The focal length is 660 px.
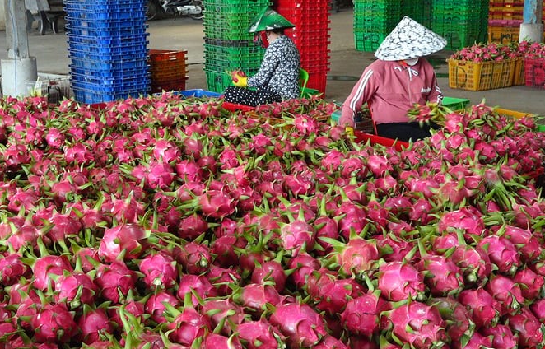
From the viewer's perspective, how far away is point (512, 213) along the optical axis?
6.27 ft

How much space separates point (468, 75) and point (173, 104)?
6.18 meters

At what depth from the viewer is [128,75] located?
21.8 ft

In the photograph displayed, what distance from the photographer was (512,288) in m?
1.53

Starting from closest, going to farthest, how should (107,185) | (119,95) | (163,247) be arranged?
1. (163,247)
2. (107,185)
3. (119,95)

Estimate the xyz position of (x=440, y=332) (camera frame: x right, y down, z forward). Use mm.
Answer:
(334, 316, 1325)

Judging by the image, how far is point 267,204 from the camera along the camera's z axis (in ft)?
6.33

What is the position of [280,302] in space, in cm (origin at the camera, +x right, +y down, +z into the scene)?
(2, 27, 138)

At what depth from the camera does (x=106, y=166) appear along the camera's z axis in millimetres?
2491

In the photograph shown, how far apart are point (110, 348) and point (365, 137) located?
223 centimetres

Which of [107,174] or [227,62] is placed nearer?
[107,174]

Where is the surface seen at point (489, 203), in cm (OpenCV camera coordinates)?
(66, 9, 202)

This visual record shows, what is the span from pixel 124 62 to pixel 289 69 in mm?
1989

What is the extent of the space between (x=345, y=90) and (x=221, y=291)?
7707 millimetres

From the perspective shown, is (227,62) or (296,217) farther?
(227,62)

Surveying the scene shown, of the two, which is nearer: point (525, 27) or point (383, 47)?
point (383, 47)

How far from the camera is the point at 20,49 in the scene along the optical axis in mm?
6897

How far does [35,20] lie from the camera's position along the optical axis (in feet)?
53.8

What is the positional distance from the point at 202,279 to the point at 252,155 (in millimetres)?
1096

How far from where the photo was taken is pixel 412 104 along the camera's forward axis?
13.3 ft

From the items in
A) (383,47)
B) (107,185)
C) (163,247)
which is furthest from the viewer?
(383,47)

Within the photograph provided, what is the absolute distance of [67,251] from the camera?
1.59m

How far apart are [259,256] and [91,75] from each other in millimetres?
5485
